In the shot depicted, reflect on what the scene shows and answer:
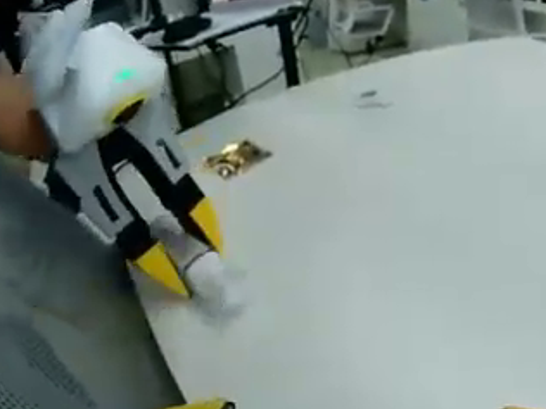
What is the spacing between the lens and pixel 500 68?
570 mm

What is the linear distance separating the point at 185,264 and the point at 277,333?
0.079 meters

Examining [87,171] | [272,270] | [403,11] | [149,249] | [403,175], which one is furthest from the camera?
[403,11]

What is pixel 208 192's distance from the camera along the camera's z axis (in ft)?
1.217

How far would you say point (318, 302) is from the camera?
22.5 cm

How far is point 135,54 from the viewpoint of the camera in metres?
0.174

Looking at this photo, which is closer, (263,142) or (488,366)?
(488,366)

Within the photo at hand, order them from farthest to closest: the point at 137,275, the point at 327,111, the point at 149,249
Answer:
the point at 327,111
the point at 137,275
the point at 149,249

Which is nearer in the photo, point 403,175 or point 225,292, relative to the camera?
point 225,292

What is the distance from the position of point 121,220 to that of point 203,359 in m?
0.103

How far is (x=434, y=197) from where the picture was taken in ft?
0.940

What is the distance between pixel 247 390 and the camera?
0.607 ft

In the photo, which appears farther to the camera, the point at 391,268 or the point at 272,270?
the point at 272,270

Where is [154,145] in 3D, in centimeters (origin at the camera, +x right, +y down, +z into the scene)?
(-8.4, -4.2, 24.6)

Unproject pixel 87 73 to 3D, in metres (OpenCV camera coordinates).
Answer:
(-0.097, -0.067, 0.160)

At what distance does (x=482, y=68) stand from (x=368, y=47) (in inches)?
96.62

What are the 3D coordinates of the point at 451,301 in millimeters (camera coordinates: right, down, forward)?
(109, 59, 200)

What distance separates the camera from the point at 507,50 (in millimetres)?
689

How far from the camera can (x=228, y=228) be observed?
0.312 m

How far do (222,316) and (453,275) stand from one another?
0.515 ft

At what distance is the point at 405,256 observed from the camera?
0.241 metres

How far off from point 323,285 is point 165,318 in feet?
0.379

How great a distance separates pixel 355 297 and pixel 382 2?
10.564 ft
